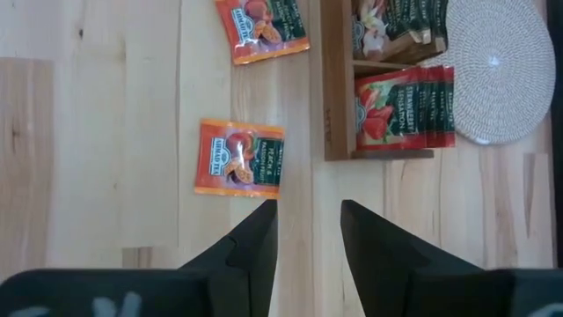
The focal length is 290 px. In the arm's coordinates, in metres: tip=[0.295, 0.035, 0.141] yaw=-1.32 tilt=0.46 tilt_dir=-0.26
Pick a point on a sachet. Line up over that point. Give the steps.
Sachet: at (239, 158)
Going straight down, the gripper lands at: (253, 188)
Error right in the image ≈ -0.013 m
Error up in the image ≈ 0.026 m
Image right, in the arm's axes = (cos(yaw), sin(yaw)) = (cos(-1.32), sin(-1.32)) = (0.248, -0.969)
Image up, in the arm's axes = (-sin(yaw), cos(yaw)) = (0.969, 0.248)
Move = error right × image right + error up × image up = -0.013 × (0.248, -0.969) + 0.026 × (0.969, 0.248) = (0.022, 0.019) m
Goal = tip + move = (0.295, 0.035) + (0.022, 0.019) = (0.317, 0.054) m
Distance to move = √(0.022² + 0.019²) = 0.029 m
Lined up before the move (within 0.02 m)? 0.029 ≥ 0.02, so no
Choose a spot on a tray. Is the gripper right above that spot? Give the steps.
Tray: at (332, 105)
Going straight down, the gripper lands at: (253, 188)
Error right in the image ≈ 0.070 m
Error up in the image ≈ 0.075 m
Image right, in the arm's axes = (cos(yaw), sin(yaw)) = (cos(-1.32), sin(-1.32)) = (0.248, -0.969)
Image up, in the arm's axes = (-sin(yaw), cos(yaw)) = (0.969, 0.248)
Move = error right × image right + error up × image up = 0.070 × (0.248, -0.969) + 0.075 × (0.969, 0.248) = (0.090, -0.049) m
Goal = tip + move = (0.295, 0.035) + (0.090, -0.049) = (0.385, -0.014) m
Distance to move = √(0.090² + (-0.049)²) = 0.102 m
Lined up (within 0.02 m)? 0.102 ≥ 0.02, so no
